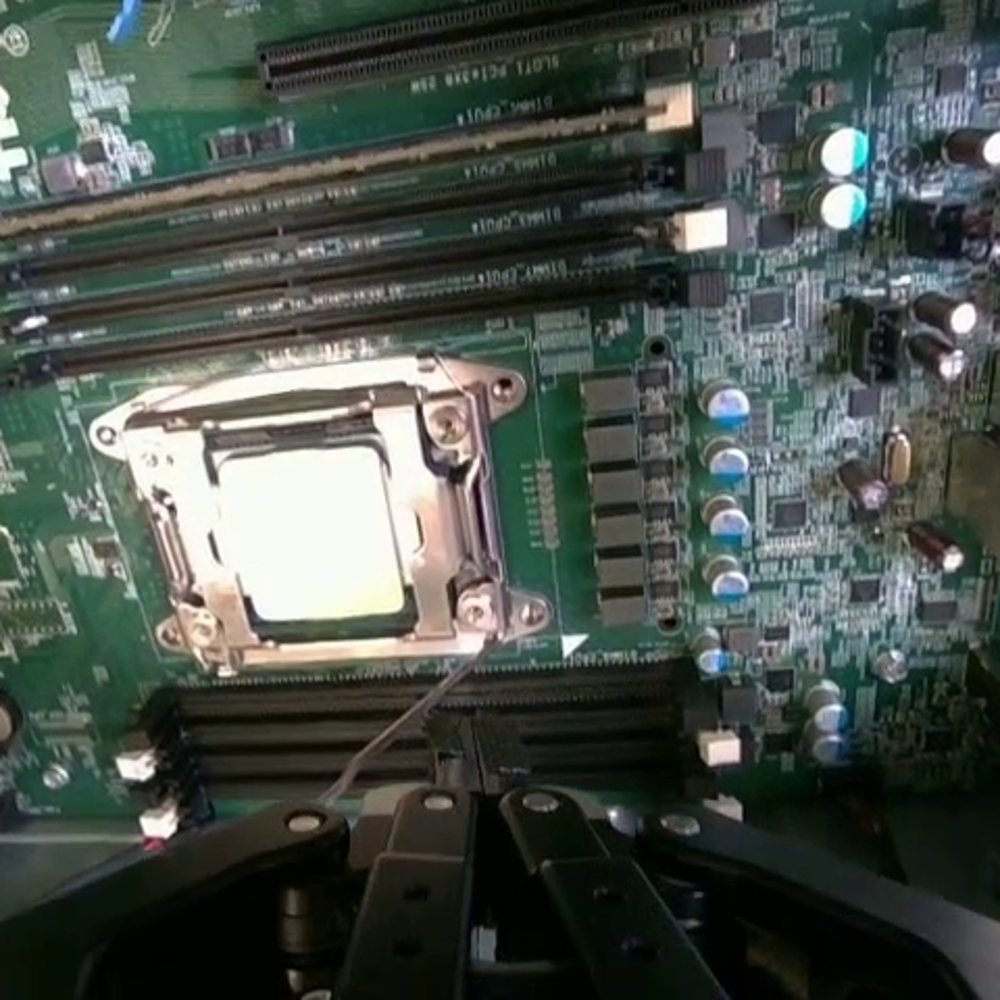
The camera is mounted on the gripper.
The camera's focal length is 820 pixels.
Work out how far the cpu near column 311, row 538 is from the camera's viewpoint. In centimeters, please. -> ~19.0 centimeters
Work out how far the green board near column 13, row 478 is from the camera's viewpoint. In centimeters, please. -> ~20.4 centimeters
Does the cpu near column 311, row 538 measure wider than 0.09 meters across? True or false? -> false
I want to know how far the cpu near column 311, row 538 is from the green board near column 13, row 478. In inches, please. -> ~3.1 inches
